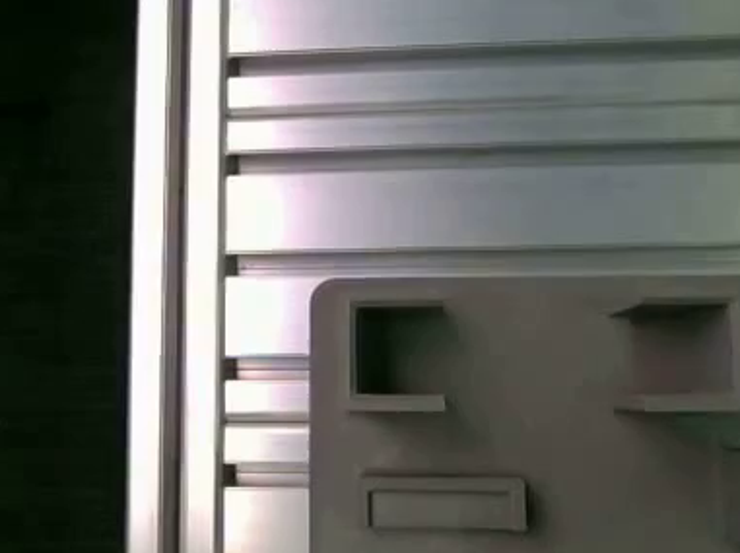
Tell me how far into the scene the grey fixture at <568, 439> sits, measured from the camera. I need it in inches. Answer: 10.7
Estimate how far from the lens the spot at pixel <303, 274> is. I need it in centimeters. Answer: 29.3
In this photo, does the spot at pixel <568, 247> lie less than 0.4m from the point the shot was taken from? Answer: yep
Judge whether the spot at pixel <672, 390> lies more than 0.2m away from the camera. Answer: yep
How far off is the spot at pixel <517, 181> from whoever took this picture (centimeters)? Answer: 29.3
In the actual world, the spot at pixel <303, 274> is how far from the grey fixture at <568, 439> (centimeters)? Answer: 11.3
